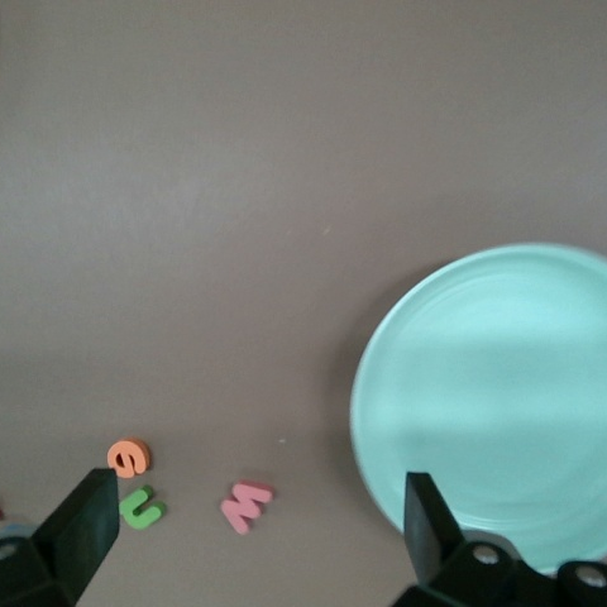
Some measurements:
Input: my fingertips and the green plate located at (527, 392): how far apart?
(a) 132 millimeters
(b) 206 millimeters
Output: b
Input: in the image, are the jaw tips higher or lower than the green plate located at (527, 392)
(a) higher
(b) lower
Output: b
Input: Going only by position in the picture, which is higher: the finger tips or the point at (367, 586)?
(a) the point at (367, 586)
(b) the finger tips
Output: b
